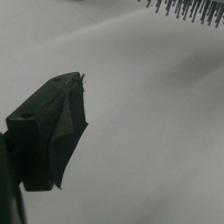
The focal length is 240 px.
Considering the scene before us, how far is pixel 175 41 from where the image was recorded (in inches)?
9.79

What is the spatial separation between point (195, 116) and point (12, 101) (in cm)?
14.1

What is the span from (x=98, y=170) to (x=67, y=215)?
31mm

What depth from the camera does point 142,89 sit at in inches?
8.07

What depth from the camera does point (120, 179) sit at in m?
0.156

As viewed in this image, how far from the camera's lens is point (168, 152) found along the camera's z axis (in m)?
0.168

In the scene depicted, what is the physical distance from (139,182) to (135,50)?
135 millimetres

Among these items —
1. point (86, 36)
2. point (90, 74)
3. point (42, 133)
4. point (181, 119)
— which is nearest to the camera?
point (42, 133)

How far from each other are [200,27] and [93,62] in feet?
0.455

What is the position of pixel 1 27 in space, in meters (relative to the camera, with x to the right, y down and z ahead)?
(-0.105, -0.083, 0.252)

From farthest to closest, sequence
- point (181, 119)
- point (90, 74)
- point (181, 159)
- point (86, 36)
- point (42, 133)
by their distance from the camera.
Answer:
point (86, 36), point (90, 74), point (181, 119), point (181, 159), point (42, 133)

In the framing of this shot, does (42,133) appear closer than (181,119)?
Yes

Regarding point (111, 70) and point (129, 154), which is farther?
point (111, 70)

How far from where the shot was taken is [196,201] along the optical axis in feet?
0.480

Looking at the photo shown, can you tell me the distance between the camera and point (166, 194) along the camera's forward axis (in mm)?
149

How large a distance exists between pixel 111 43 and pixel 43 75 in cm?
7.4

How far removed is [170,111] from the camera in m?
0.190

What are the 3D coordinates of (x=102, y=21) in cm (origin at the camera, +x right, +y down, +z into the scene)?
(-1.0, -9.9, 26.6)

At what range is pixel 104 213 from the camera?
0.471ft

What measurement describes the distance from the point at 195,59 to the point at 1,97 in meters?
0.174

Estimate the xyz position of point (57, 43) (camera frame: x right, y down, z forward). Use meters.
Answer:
(-0.051, -0.065, 0.239)

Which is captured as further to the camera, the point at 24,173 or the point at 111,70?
the point at 111,70

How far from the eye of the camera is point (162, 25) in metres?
0.266
